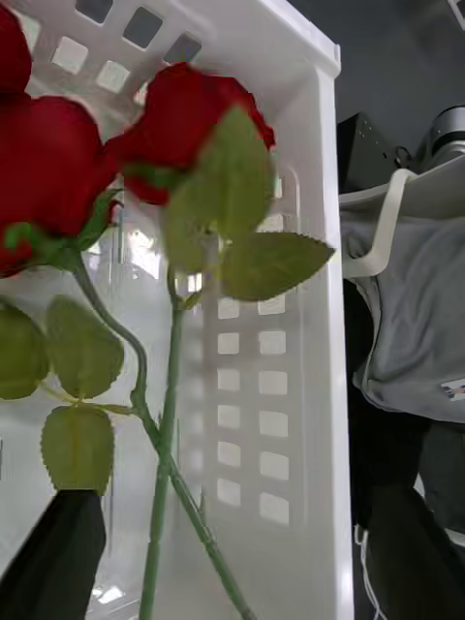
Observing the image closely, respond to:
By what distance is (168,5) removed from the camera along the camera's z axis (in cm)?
18.7

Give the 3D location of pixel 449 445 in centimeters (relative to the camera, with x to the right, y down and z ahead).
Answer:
(127.1, 76.9, 216.5)

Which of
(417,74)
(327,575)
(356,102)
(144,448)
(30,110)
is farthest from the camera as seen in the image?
(417,74)

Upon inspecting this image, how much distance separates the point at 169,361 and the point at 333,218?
142mm

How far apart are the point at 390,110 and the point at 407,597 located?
8.528 ft

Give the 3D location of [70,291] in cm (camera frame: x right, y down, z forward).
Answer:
(-9.3, -1.2, 22.4)

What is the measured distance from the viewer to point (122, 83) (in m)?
0.230

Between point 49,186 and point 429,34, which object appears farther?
point 429,34

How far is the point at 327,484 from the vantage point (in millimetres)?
203

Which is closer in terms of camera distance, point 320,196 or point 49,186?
point 49,186

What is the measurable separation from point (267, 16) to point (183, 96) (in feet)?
0.206

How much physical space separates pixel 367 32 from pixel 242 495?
8.568 feet

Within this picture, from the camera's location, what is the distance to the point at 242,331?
256 millimetres

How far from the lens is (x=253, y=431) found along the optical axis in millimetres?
243

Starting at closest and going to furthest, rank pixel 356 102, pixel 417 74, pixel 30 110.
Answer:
1. pixel 30 110
2. pixel 356 102
3. pixel 417 74

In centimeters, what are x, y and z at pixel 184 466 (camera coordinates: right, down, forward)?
(-3.0, 10.7, 26.1)

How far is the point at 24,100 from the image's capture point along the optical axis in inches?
6.08

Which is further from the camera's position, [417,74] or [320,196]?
[417,74]

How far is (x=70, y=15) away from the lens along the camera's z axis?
0.189m

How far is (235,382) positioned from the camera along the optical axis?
256mm

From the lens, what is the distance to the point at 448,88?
9.171 feet

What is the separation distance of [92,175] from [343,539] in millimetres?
220

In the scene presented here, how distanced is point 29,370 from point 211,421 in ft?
0.427
